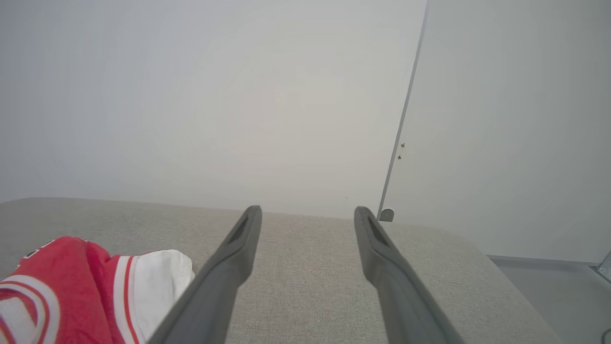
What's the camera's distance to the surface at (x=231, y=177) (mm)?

679mm.

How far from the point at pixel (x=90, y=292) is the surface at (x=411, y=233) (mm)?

502mm.

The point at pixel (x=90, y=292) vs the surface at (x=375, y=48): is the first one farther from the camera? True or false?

False.

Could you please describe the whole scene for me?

Two dark gripper fingers reach in from the bottom of the view over a grey-beige surface with a fabric-like texture. Some red and white striped cloth lies at the lower left. Plain pale walls or panels fill the background, with a thin slanted line between them on the right.

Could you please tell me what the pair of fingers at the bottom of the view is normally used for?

They are normally used for grasping and holding objects.

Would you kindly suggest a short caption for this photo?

A robot's view of a plain surface and its pale surroundings.

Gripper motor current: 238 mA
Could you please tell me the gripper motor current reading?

The gripper motor current is 238 mA.

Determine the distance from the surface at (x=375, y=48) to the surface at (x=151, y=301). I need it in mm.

597mm.

